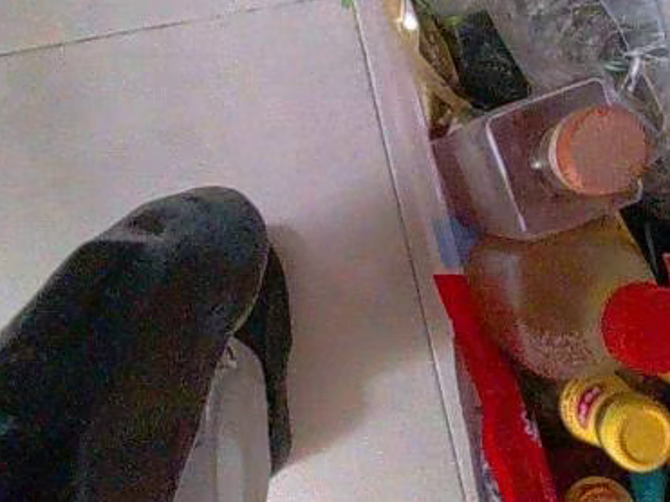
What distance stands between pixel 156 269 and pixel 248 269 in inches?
1.13

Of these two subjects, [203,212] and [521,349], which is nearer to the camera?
[203,212]

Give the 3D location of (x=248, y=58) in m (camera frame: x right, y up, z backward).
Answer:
(-0.075, 0.167, -0.632)

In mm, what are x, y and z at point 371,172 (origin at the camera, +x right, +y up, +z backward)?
(32, 70, -649)

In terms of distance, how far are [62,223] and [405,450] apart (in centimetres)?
35.5

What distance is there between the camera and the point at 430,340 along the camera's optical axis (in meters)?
0.664

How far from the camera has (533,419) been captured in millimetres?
352

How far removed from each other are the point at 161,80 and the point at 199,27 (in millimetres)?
55

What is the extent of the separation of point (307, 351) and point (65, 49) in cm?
32.6

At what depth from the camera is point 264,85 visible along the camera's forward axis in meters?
0.636

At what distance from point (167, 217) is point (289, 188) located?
56.3 cm

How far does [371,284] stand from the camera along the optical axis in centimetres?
65.7

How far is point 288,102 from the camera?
0.638m

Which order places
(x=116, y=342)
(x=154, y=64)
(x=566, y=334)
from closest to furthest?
(x=116, y=342), (x=566, y=334), (x=154, y=64)

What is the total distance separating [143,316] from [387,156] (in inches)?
23.14

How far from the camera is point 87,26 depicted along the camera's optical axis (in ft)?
2.034

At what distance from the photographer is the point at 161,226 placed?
3.28 inches

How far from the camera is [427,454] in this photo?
67.4 cm

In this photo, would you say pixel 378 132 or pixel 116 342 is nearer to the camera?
pixel 116 342

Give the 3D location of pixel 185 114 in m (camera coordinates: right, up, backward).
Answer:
(-0.127, 0.117, -0.634)

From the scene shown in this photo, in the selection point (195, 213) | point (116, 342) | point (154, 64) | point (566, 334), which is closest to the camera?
point (116, 342)

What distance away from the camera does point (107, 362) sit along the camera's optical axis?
0.220 ft

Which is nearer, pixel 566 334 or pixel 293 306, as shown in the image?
pixel 566 334
